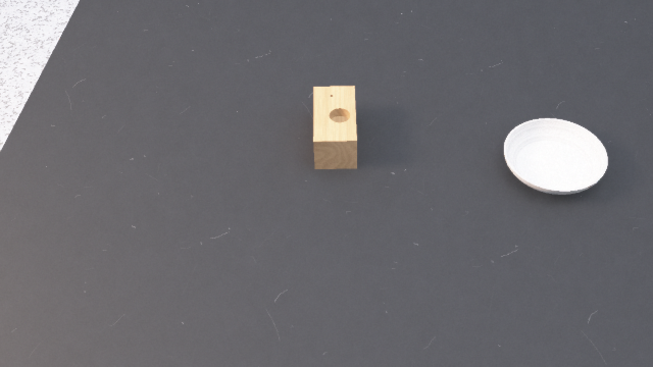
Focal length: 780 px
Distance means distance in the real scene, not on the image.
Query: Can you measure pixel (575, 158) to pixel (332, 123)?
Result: 11.9 inches
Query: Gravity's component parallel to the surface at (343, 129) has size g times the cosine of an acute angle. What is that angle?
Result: 90°
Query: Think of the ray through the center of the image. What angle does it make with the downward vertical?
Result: 42°
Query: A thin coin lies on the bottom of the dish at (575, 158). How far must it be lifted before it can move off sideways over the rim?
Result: 0.8 inches
